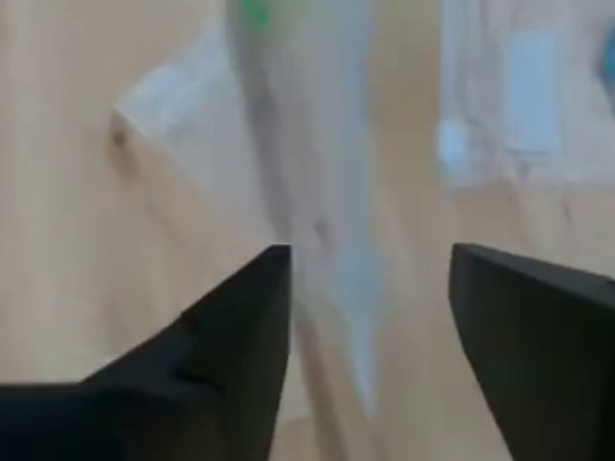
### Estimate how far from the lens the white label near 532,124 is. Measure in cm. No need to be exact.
It's roughly 21 cm from the lens.

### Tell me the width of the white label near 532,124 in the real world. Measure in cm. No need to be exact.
It's about 2 cm across.

